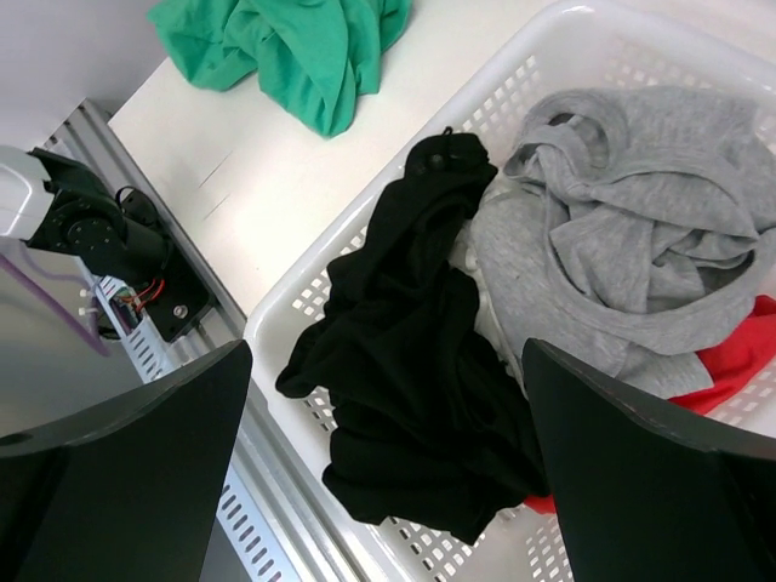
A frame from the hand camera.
Turned upside down by a half turn, would the image show the white basket at column 602, row 43 in its left half? Answer: Yes
A hand reaching in from which edge of the photo is more likely to knock the gray garment at column 626, row 254, right or left? Answer: Right
